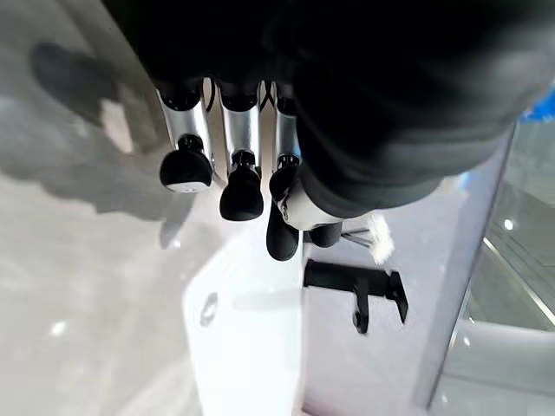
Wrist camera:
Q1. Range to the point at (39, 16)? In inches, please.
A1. Roughly 3.3 in.

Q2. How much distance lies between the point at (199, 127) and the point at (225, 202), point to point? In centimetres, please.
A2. Roughly 3.8 cm.

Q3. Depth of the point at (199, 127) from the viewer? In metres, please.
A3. Roughly 0.126 m.

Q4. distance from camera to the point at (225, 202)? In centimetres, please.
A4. Roughly 14.3 cm.

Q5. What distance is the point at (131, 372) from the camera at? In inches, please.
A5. Roughly 5.8 in.

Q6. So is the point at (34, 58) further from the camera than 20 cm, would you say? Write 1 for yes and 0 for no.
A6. 0

